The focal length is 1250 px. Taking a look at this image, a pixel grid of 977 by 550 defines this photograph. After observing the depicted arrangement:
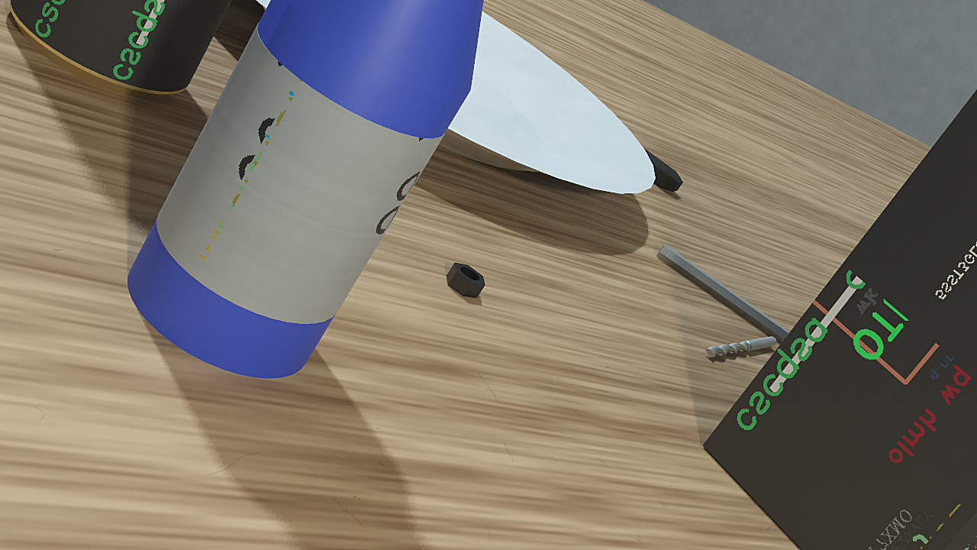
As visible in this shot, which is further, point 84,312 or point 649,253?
point 649,253

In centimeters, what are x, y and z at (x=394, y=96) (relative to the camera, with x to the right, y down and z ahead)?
(-1.8, -3.3, 23.5)

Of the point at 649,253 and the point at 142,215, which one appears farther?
the point at 649,253

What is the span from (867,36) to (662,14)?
3.038 m

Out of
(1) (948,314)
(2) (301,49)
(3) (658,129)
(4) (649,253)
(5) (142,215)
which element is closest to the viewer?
(2) (301,49)

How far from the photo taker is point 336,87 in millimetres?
233

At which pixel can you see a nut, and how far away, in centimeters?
(465, 280), 35.6 centimeters

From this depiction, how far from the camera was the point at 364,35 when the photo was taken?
9.09 inches

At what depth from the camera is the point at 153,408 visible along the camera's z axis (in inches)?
9.22

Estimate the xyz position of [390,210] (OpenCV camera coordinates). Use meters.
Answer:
(-0.020, -0.013, 0.255)

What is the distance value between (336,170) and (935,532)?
180mm

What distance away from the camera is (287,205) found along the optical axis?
0.243 meters

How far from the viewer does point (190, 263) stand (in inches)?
9.87

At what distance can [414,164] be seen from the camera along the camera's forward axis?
25.0cm

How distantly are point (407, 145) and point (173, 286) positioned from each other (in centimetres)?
5.6

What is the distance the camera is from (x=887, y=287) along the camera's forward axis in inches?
12.91

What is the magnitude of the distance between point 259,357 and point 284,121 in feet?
0.169

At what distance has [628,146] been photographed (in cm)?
54.6
